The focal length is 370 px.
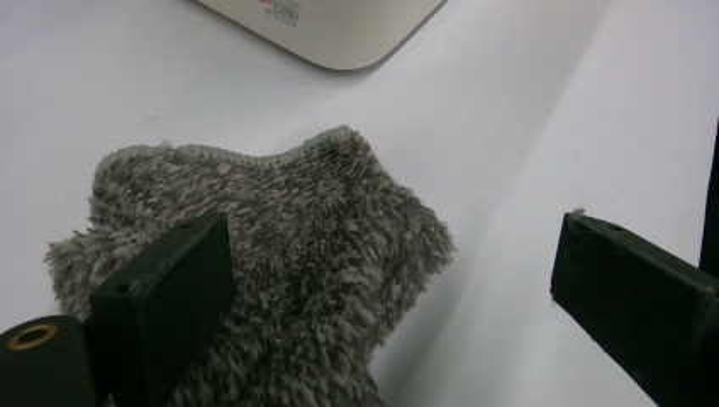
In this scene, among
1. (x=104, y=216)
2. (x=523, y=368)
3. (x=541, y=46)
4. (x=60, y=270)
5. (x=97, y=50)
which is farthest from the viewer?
(x=541, y=46)

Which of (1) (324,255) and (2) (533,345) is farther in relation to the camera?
(2) (533,345)

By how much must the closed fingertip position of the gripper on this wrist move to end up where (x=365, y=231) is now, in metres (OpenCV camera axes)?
(-0.009, 0.001, -0.011)

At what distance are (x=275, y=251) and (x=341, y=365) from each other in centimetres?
5.3

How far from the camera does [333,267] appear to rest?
0.093 metres

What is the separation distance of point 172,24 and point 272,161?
0.131 metres

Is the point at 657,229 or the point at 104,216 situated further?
the point at 657,229

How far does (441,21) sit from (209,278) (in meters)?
0.230

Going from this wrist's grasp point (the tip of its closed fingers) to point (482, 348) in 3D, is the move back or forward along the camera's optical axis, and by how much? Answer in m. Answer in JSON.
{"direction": "forward", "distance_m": 0.029}

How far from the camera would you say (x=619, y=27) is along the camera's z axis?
25.6 cm

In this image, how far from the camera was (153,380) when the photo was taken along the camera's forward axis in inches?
2.38

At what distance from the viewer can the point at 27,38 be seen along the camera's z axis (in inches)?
7.95

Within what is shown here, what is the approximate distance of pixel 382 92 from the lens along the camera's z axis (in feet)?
0.671

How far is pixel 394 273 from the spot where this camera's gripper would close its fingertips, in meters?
0.015

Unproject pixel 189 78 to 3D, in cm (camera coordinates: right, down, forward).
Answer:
(-9.1, -6.7, 19.8)

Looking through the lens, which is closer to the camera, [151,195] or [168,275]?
[168,275]

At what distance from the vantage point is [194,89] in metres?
0.194

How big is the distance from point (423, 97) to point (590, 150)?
95 millimetres

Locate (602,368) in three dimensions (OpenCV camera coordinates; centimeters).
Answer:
(9.6, 6.5, 14.2)

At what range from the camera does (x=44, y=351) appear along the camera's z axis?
0.053 m

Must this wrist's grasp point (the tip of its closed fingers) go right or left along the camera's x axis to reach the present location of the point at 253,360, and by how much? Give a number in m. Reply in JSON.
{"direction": "left", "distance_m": 0.035}

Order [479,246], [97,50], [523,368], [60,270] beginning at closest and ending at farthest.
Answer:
[60,270] → [523,368] → [479,246] → [97,50]

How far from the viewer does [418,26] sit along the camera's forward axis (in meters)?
0.235

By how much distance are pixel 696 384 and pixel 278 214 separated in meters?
0.124

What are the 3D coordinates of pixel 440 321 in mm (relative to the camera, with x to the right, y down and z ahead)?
(33, 47, 145)

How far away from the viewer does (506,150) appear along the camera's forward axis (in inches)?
7.55

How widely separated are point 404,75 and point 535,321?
145 millimetres
